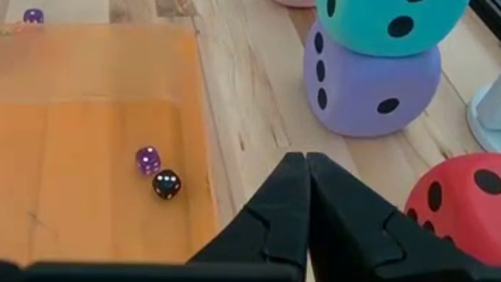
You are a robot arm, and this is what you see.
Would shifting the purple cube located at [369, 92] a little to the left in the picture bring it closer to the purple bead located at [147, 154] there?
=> yes
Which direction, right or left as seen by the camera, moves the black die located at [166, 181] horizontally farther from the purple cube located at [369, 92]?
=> left
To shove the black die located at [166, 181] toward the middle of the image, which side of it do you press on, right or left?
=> left
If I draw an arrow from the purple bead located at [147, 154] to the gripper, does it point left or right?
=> right
